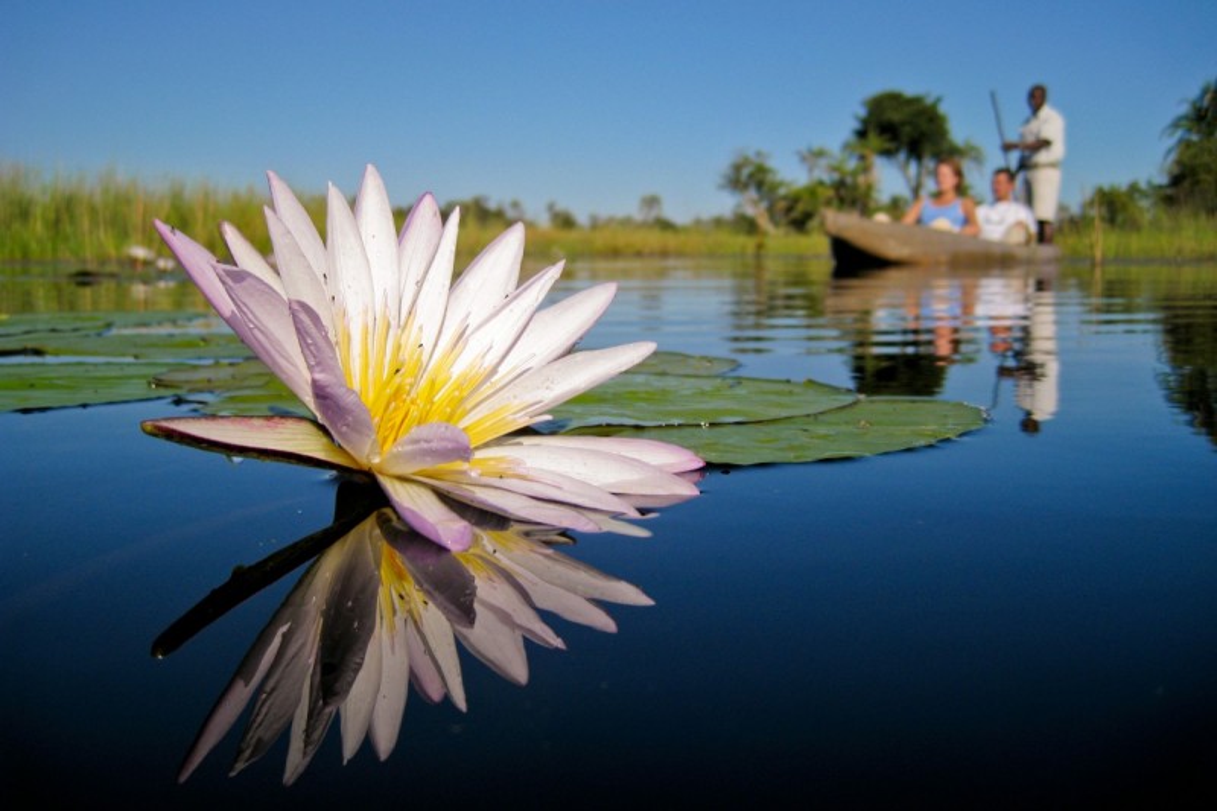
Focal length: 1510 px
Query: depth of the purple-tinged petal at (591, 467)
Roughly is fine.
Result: About 42 centimeters from the camera.
